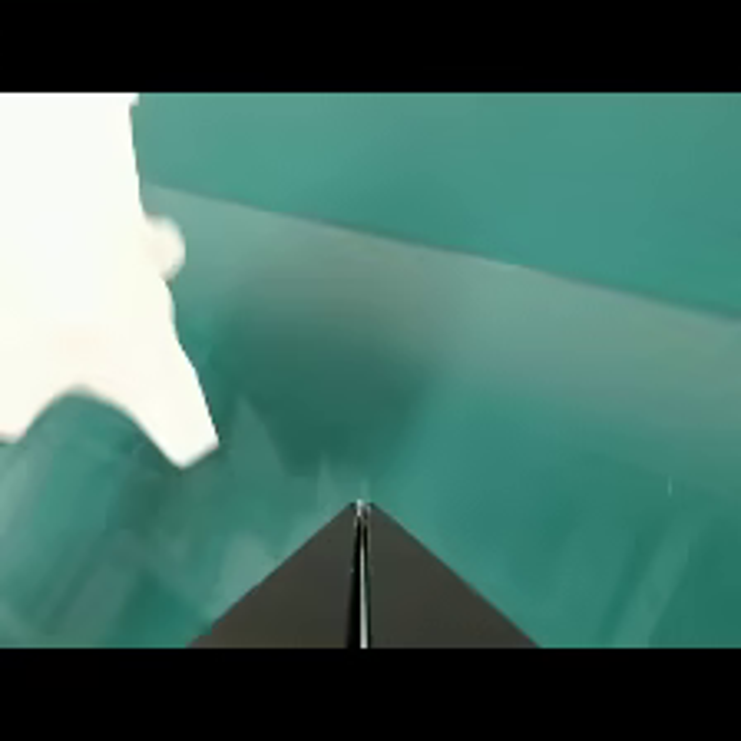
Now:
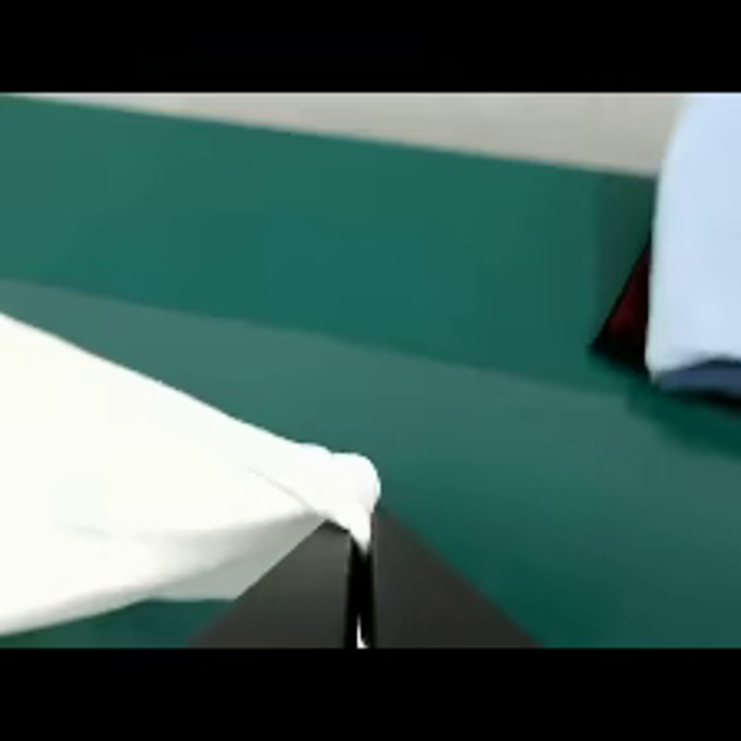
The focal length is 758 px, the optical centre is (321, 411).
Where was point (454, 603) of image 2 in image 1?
on the gripper
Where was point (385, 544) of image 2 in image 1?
on the gripper
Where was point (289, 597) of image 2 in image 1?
on the gripper
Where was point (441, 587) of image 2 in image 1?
on the gripper
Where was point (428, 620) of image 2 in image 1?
on the gripper
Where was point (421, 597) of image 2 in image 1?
on the gripper
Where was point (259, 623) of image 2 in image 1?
on the gripper
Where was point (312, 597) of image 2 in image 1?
on the gripper
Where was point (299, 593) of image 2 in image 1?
on the gripper
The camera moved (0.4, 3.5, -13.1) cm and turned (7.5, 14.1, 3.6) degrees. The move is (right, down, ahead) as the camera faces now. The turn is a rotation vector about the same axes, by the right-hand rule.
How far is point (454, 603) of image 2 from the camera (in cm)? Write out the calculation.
Match in image 1: it moves with the camera, so can't triangulate
Depth by eye ~ 11.9 cm
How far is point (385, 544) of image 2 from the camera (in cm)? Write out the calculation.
Match in image 1: it moves with the camera, so can't triangulate
Depth by eye ~ 14.3 cm
